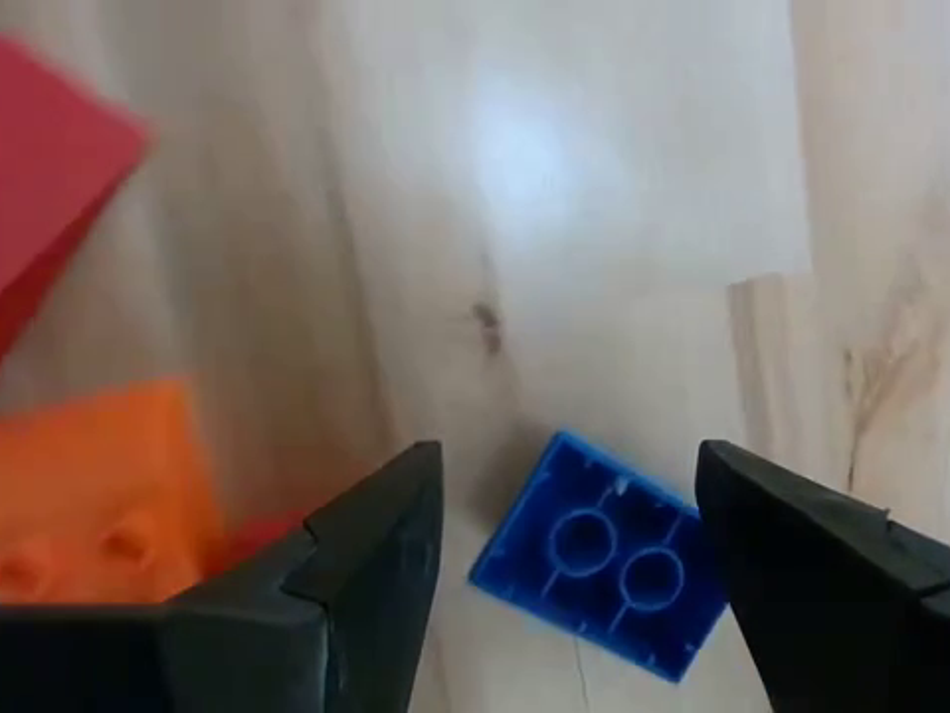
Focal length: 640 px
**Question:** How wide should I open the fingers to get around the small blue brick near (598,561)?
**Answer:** About 31 mm

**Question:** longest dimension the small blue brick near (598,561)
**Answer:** About 43 mm

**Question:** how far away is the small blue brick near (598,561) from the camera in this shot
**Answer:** About 117 mm

